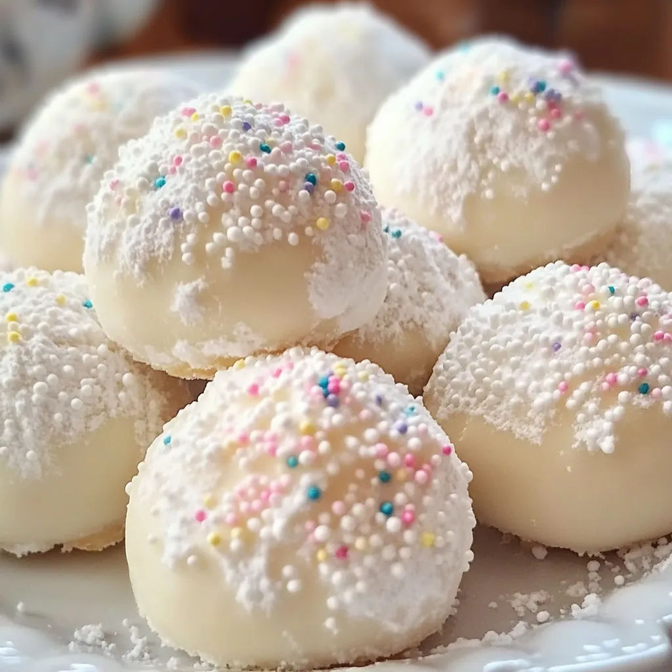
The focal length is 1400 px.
Planning a pinch grasp on the snowball cookie at pixel (298, 517): how wide is it? A rough figure will do.
Answer: 0.04 metres
